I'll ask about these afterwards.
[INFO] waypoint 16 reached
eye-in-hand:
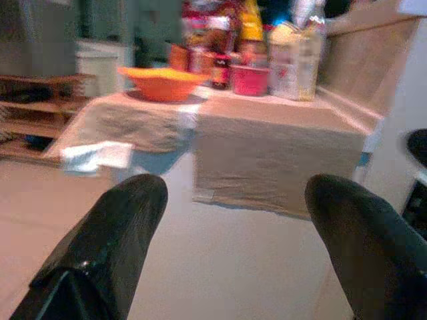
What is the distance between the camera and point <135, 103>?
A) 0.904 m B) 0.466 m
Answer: B
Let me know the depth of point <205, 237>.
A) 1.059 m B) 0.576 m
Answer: B
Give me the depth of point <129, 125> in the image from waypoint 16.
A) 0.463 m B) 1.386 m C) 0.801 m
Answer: A
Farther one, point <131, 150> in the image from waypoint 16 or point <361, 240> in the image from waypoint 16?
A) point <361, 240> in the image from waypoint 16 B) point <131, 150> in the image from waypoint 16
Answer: B
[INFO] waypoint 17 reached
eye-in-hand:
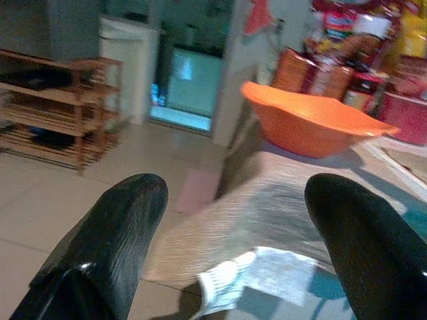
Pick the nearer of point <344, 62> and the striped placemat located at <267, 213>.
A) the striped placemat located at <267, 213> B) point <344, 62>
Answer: A
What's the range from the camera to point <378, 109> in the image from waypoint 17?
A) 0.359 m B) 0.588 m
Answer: B
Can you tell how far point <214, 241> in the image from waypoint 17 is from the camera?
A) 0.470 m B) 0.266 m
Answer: B
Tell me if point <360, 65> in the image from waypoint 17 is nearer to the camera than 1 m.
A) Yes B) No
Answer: A
